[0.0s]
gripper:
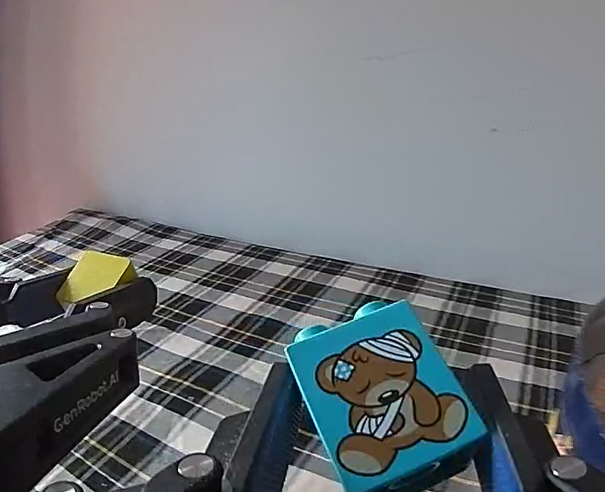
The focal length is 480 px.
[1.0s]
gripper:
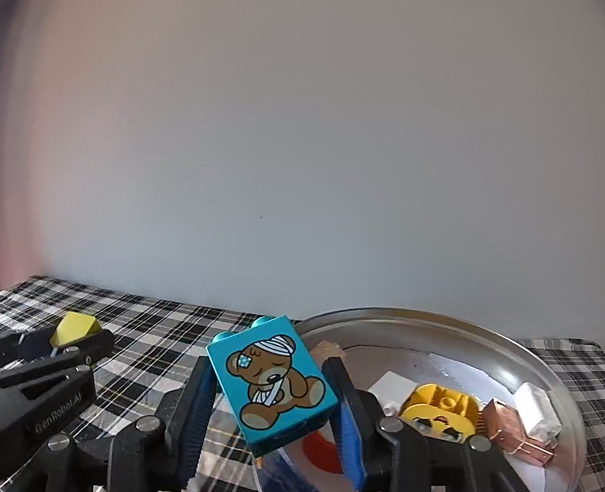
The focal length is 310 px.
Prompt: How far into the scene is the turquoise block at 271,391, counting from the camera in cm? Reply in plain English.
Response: That's 8.6 cm.

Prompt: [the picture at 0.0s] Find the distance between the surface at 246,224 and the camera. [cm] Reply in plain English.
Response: Maybe 49.6 cm.

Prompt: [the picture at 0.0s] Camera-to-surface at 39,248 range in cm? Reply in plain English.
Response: I'd say 48.4 cm.

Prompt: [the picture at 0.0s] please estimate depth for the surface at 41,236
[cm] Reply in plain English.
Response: 51.7 cm or so.

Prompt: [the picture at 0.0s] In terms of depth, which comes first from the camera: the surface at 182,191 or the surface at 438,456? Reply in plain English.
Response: The surface at 438,456 is closer.

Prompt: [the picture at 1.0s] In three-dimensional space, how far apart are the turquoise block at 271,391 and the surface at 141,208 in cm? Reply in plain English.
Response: It comes to 43.3 cm.

